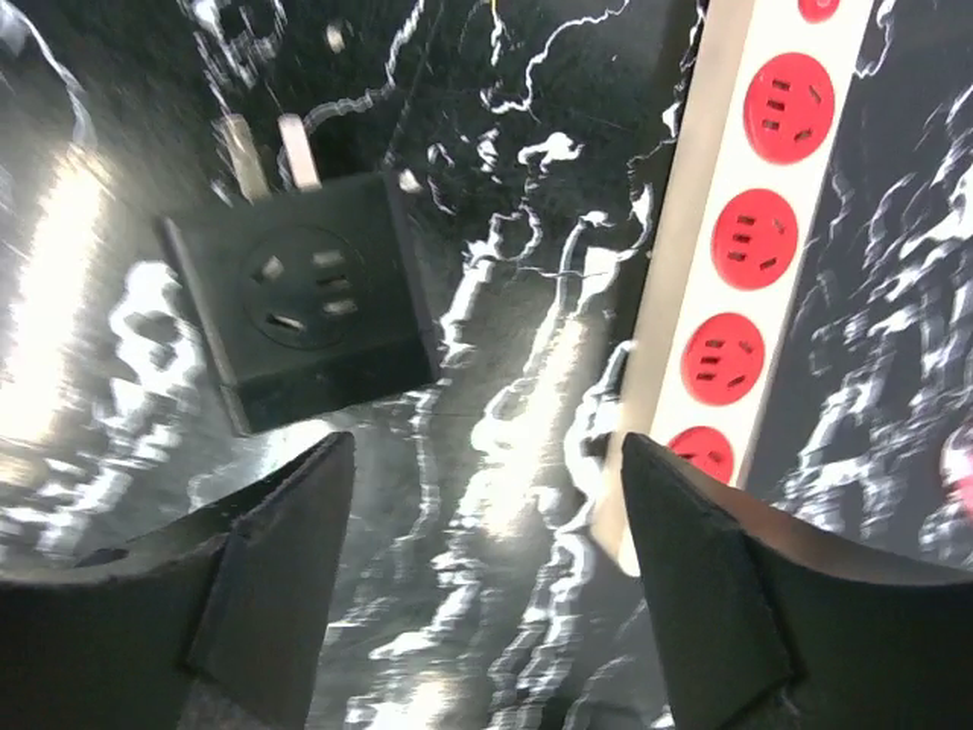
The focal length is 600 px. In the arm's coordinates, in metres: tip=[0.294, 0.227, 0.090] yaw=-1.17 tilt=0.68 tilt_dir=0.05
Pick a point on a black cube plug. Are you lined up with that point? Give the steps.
Black cube plug: at (301, 288)
Spot straight below the gripper: (431, 374)
Gap right in the picture: about -0.042 m
Gap up in the picture: about 0.039 m
Picture right, in the arm's axes = (cos(yaw), sin(yaw)) = (cos(-1.17), sin(-1.17)) = (0.390, -0.921)
Picture up, in the arm's axes = (-sin(yaw), cos(yaw)) = (0.921, 0.390)
Move = gap right * picture right + gap up * picture up = -0.042 * (0.390, -0.921) + 0.039 * (0.921, 0.390) = (0.020, 0.054) m
New position = tip + move = (0.294, 0.227) + (0.020, 0.054) = (0.314, 0.281) m
Length of the move = sqrt(0.020^2 + 0.054^2) = 0.058 m
Lined up (within 0.02 m)? 0.058 >= 0.02, so no
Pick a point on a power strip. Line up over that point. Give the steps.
Power strip: at (776, 64)
Spot straight below the gripper: (431, 374)
Gap right in the picture: about 0.113 m
Gap up in the picture: about 0.106 m
Picture right, in the arm's axes = (cos(yaw), sin(yaw)) = (cos(-1.17), sin(-1.17)) = (0.390, -0.921)
Picture up, in the arm's axes = (-sin(yaw), cos(yaw)) = (0.921, 0.390)
Move = gap right * picture right + gap up * picture up = 0.113 * (0.390, -0.921) + 0.106 * (0.921, 0.390) = (0.142, -0.063) m
New position = tip + move = (0.294, 0.227) + (0.142, -0.063) = (0.436, 0.164) m
Length of the move = sqrt(0.142^2 + (-0.063)^2) = 0.155 m
Already lined up (within 0.02 m)? 0.155 >= 0.02, so no
